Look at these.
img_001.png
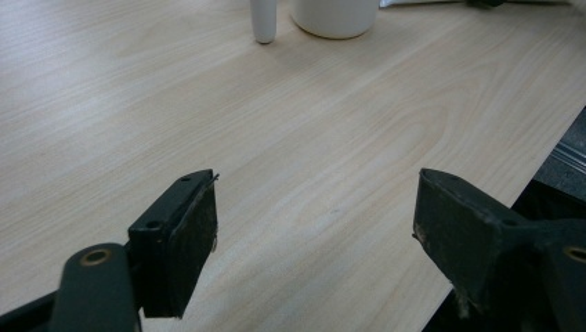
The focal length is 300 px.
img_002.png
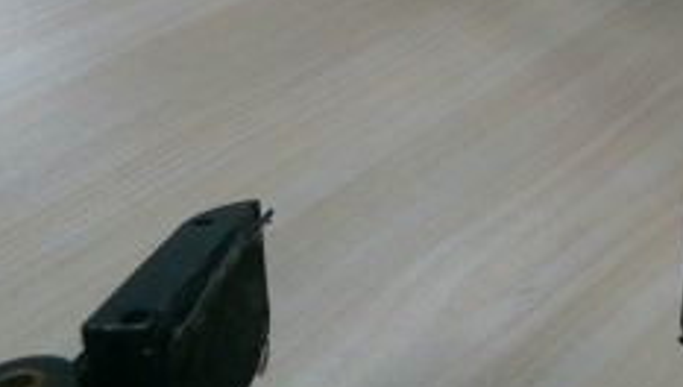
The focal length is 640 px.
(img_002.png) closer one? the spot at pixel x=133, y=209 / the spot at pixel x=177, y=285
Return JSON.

{"estimate": "spot at pixel x=177, y=285"}

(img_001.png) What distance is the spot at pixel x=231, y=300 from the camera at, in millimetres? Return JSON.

{"estimate_mm": 121}

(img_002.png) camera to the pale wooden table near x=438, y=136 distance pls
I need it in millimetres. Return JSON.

{"estimate_mm": 173}

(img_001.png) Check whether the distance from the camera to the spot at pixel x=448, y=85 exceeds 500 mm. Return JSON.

{"estimate": false}

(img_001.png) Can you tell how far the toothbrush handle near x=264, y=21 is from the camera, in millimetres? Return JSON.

{"estimate_mm": 208}

